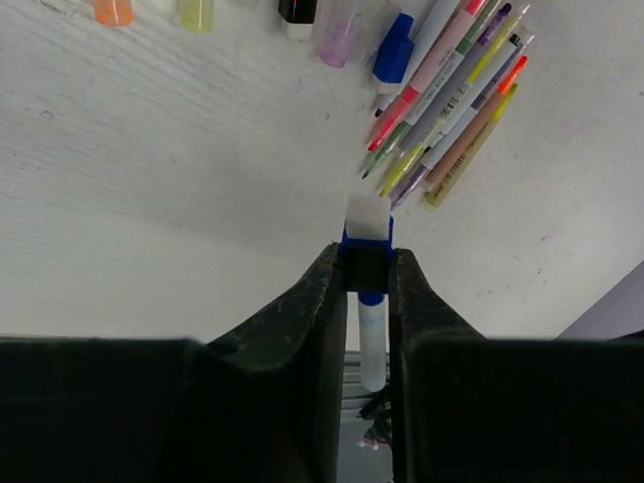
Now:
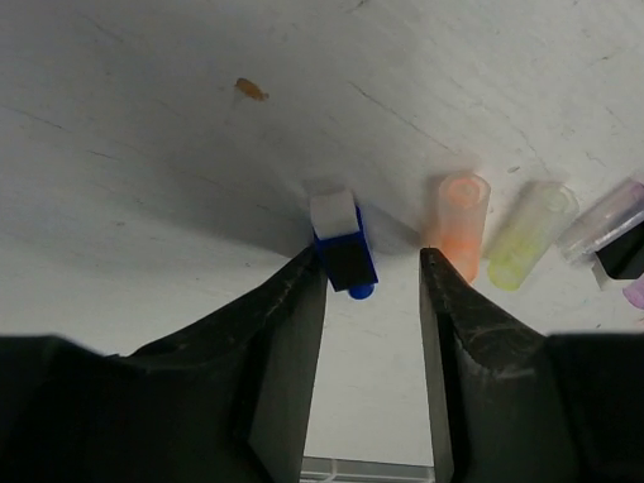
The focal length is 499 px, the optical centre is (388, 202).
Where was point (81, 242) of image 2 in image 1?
out of view
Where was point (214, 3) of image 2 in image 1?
out of view
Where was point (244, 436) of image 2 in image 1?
on the gripper
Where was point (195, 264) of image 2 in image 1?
out of view
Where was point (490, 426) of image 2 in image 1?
on the gripper
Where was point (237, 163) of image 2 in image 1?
out of view
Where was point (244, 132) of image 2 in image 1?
out of view
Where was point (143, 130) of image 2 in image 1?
out of view
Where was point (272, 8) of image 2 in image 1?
out of view
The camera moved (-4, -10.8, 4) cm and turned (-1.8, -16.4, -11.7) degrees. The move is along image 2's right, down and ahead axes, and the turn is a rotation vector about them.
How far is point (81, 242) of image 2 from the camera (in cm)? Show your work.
Same point in image 1: out of view, so can't triangulate
Depth: about 12.9 cm
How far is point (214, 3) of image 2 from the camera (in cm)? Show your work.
Same point in image 1: out of view, so can't triangulate
Depth: about 8.8 cm
